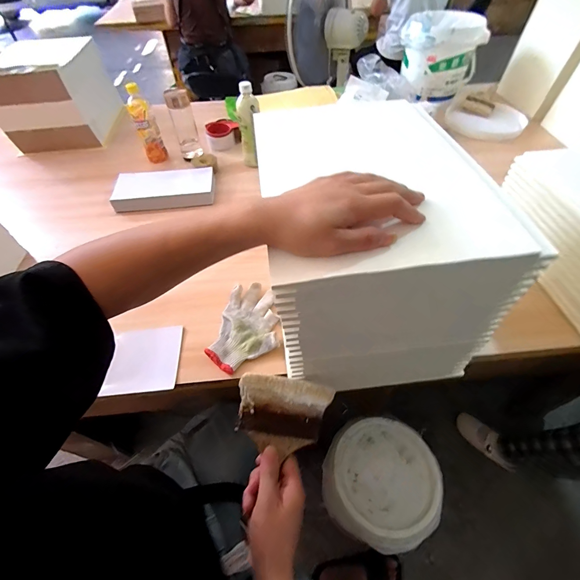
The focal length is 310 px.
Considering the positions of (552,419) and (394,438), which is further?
(552,419)

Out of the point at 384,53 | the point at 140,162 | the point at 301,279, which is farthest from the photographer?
the point at 384,53

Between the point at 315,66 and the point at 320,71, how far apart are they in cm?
3.6

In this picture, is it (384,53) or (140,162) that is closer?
(140,162)

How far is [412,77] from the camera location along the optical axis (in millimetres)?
1091

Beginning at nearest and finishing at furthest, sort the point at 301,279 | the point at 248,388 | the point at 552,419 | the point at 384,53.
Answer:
the point at 301,279, the point at 248,388, the point at 552,419, the point at 384,53

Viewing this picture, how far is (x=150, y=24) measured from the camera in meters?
2.037

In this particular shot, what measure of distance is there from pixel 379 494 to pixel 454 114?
47.96 inches

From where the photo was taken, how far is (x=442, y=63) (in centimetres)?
102.1

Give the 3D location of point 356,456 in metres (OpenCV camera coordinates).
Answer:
(0.162, 0.407, 0.749)

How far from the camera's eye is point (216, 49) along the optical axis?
1804 mm

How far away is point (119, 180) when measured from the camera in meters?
0.835

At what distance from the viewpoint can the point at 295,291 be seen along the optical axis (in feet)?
0.980

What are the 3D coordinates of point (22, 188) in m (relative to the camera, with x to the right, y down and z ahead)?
(-0.814, -0.309, 0.935)

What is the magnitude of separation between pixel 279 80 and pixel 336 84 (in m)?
1.183

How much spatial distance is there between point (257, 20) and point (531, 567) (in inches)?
122.33

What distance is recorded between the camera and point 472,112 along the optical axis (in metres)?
1.089

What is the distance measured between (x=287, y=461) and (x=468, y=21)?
1401 mm

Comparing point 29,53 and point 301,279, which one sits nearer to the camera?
point 301,279

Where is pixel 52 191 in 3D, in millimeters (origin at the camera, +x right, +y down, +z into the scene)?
(-721, -298, 932)

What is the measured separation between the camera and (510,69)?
1.146m

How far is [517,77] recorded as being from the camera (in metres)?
1.143

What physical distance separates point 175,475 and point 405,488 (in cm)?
50.6
